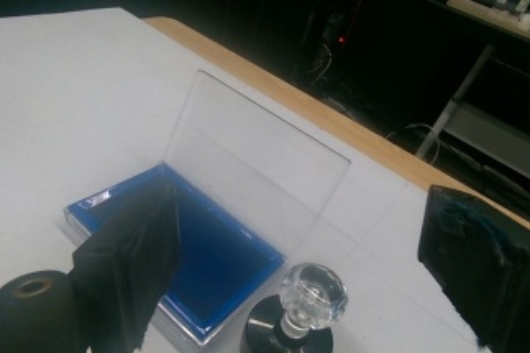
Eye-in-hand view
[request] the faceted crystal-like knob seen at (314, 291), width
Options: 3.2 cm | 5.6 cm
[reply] 3.2 cm
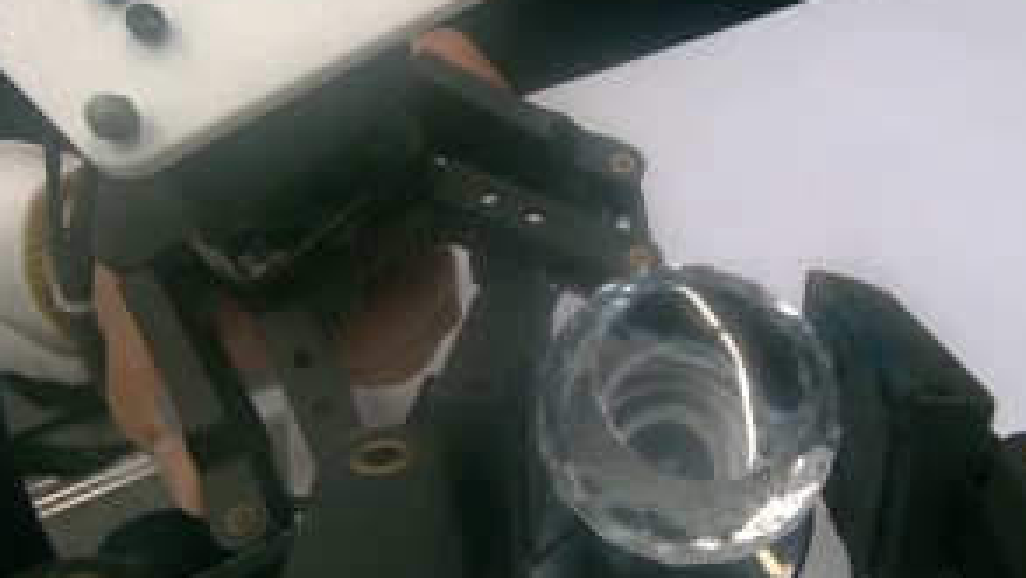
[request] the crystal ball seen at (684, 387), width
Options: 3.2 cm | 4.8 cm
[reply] 3.2 cm
